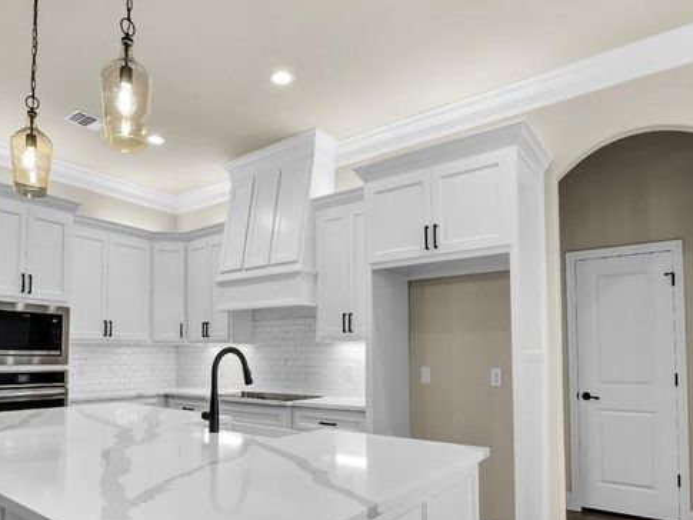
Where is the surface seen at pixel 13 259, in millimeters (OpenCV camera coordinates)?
(-2602, -13, 3995)

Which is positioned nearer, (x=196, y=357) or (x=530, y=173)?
(x=530, y=173)

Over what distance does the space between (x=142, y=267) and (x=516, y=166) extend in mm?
3638

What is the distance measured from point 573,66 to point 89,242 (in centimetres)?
400

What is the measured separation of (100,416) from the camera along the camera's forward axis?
256cm

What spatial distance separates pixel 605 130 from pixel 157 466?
334 centimetres

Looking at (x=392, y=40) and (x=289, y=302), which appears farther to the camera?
(x=289, y=302)

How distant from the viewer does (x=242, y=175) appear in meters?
5.02

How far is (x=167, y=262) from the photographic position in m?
5.49

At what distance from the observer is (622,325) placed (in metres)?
4.73

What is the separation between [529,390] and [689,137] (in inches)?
98.5

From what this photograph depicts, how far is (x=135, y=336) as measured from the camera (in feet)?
16.8

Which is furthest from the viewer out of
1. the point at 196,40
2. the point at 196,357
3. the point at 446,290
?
the point at 196,357

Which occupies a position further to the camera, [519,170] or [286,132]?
[286,132]

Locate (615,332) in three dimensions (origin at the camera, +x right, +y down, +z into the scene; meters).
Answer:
(2.13, 0.61, 4.75)

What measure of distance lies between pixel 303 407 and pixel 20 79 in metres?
2.98

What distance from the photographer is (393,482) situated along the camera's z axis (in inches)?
57.0

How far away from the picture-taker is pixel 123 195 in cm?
561

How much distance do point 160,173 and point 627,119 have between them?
3.95 meters

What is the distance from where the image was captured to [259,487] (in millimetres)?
1319

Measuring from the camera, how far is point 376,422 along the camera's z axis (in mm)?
3707

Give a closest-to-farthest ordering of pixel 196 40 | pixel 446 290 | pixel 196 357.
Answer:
pixel 196 40 < pixel 446 290 < pixel 196 357

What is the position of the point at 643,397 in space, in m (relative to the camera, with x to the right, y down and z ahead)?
(2.29, 1.11, 4.56)
